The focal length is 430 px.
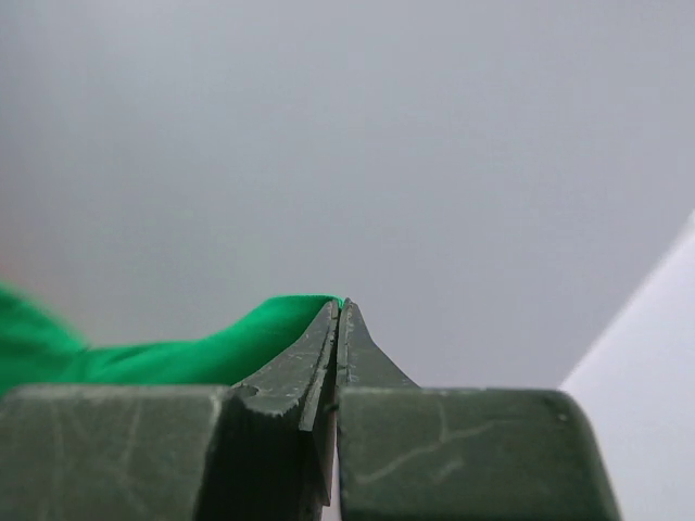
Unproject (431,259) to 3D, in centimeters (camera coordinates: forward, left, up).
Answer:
(69.0, -12.2, -0.3)

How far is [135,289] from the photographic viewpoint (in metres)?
0.796

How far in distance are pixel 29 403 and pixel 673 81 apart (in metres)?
0.721

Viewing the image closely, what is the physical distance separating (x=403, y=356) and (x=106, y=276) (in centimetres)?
57.2

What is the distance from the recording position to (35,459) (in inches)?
1.21

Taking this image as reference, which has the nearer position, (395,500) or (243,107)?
(395,500)

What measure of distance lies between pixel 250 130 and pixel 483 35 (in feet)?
1.250

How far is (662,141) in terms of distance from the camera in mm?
572

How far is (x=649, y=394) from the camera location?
0.515 m

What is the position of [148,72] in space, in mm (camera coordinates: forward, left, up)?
(708, 348, 311)

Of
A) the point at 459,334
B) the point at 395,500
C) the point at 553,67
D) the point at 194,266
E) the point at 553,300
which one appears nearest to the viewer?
the point at 395,500

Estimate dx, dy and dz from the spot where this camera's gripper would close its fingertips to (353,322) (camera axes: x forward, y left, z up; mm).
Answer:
(-29, -5, 0)

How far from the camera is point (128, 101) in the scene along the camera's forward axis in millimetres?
725

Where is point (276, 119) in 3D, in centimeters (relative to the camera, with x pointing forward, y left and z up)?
(68.6, 12.8, 22.2)

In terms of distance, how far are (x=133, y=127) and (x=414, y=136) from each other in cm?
48.3

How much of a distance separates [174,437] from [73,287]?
95.1 centimetres

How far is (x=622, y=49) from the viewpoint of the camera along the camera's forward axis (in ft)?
1.819

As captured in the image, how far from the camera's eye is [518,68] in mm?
591

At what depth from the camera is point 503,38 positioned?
586 mm

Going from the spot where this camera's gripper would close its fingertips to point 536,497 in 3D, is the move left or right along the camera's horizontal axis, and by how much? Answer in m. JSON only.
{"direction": "right", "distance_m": 0.018}

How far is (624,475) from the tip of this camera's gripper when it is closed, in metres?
0.512

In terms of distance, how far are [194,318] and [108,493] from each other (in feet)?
2.670

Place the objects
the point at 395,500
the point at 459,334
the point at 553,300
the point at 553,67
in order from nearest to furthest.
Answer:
the point at 395,500 → the point at 553,67 → the point at 553,300 → the point at 459,334

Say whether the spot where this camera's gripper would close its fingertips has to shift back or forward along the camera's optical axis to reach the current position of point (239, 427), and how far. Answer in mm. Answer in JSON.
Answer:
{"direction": "back", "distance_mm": 111}

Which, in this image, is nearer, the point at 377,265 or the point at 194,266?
the point at 377,265

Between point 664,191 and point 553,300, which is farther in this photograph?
point 553,300

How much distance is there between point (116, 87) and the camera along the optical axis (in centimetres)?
72.3
